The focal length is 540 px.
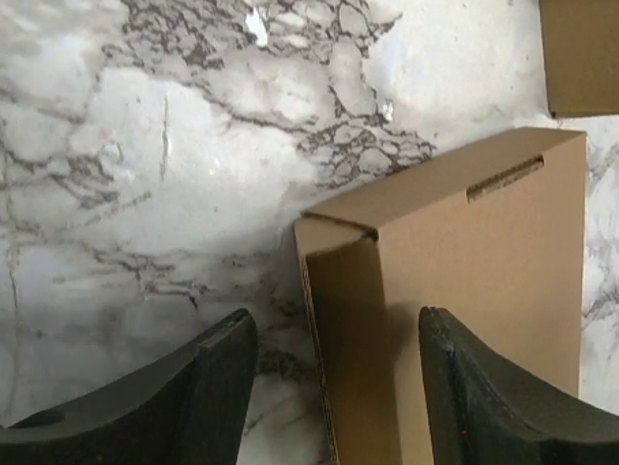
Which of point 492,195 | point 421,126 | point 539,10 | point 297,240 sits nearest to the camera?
point 297,240

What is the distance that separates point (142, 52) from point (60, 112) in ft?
0.07

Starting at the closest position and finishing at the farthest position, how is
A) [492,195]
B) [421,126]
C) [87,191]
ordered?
[87,191]
[492,195]
[421,126]

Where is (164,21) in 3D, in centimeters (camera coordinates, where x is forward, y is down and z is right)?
(12.7, -4.8, -3.3)

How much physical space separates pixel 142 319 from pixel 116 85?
55 mm

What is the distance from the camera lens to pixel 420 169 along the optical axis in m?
0.18

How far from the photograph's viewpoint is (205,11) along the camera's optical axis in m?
0.13

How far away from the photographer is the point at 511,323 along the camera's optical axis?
0.625 feet

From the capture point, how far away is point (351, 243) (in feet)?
0.46

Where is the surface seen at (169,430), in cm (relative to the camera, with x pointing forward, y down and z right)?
(8.3, 3.0, -2.1)

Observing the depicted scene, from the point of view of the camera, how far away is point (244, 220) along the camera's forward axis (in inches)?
5.85

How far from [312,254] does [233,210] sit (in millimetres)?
25

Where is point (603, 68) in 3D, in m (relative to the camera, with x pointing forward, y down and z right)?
(0.224, -0.072, 0.129)

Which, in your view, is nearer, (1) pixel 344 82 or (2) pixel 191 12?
(2) pixel 191 12

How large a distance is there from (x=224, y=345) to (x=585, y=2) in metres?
0.21

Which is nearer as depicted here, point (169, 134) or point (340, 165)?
point (169, 134)

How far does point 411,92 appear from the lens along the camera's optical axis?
185 mm

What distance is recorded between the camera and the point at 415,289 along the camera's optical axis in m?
0.15

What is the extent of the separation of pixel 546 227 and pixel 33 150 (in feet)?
0.55

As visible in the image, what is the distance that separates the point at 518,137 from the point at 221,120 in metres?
0.13

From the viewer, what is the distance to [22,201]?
0.11 metres

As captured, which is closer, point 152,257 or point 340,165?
point 152,257

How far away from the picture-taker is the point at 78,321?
0.12 m
